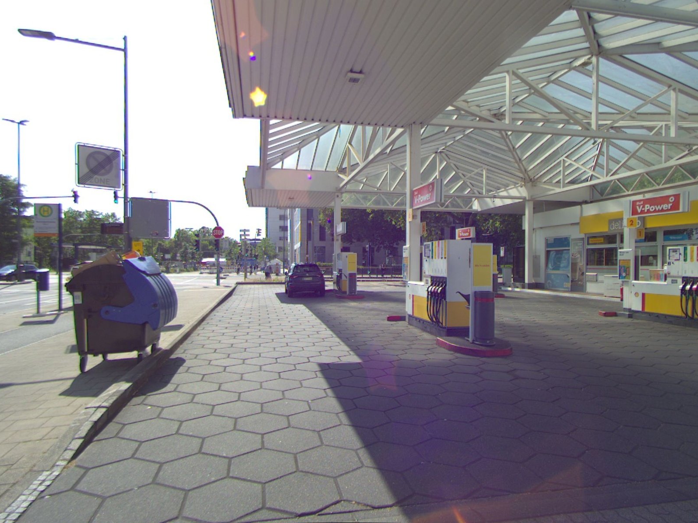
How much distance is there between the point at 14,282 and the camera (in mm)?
27310

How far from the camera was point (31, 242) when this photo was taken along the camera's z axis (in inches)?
2902

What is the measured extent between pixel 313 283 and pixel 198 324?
10325 mm

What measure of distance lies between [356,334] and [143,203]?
7425mm

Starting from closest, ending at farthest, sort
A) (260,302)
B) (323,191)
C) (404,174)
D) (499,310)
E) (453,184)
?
(404,174) → (499,310) → (260,302) → (323,191) → (453,184)

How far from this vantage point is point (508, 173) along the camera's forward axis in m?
24.2

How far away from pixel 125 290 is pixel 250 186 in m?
16.6

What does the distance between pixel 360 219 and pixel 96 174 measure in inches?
2364

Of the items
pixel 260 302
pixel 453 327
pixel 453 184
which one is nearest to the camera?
pixel 453 327

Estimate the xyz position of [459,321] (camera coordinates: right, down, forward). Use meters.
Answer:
(2.23, 1.18, 8.66)

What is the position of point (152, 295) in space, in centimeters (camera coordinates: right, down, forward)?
(-276, 45, 602)

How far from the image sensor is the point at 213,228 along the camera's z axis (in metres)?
31.9

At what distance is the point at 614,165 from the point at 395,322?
14.2 metres

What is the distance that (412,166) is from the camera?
11.1 m

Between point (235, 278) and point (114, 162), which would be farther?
point (235, 278)

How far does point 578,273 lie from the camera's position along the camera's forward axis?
21.4m

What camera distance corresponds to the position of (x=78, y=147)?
11.1 metres

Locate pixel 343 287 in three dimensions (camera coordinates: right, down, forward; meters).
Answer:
(-0.23, 1.12, 18.87)

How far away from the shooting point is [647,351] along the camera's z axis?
23.9 ft

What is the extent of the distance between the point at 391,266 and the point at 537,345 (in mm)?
54284

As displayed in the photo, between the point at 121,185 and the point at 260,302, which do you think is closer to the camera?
the point at 121,185

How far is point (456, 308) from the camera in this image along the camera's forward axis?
8.62 m
